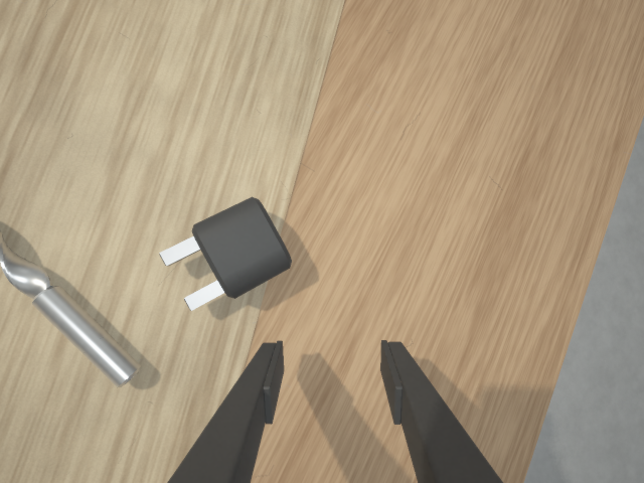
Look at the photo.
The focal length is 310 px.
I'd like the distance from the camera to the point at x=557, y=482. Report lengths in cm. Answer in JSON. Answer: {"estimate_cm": 104.7}
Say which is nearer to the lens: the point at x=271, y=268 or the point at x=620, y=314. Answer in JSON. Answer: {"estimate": "point at x=271, y=268"}
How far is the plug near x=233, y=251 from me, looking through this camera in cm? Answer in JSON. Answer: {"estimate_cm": 13.2}
